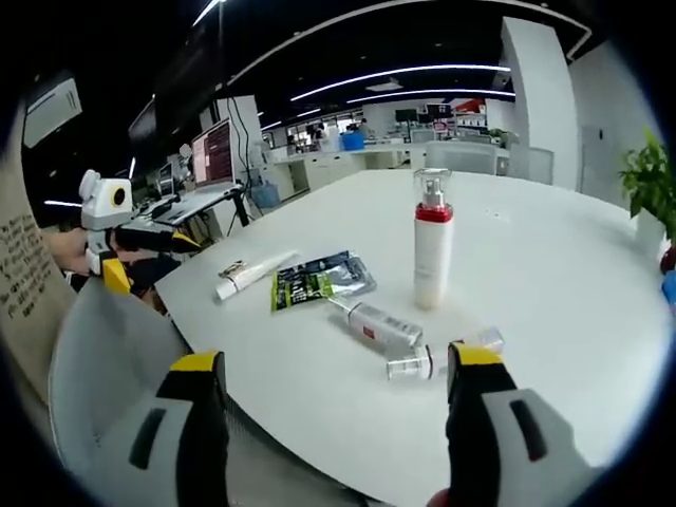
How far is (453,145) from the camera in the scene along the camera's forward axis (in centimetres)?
105.7

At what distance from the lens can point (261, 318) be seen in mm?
298

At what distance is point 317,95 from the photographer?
15.409 ft

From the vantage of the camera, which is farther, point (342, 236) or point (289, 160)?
point (289, 160)

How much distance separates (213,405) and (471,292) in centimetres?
31.0

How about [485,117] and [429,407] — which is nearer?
[429,407]

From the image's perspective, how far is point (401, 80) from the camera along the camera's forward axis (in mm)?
4225

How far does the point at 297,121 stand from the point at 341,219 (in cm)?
579.6

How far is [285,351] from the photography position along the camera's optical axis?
240 mm

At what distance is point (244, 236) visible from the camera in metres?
0.611

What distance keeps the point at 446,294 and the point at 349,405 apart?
192mm

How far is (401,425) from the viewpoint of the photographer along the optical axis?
0.465 ft

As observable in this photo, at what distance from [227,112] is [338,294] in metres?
5.020

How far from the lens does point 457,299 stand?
258mm

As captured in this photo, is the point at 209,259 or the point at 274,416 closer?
the point at 274,416

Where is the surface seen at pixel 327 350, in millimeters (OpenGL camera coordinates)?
(-9, -110, -234)

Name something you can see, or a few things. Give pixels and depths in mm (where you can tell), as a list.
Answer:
- small clear bottle [410, 365]
- upright pump bottle [433, 254]: 218 mm
- white table [549, 275]
- potted plant [653, 185]
- white tube [254, 275]: 377 mm

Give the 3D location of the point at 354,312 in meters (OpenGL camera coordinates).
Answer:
(0.020, -0.067, -0.242)
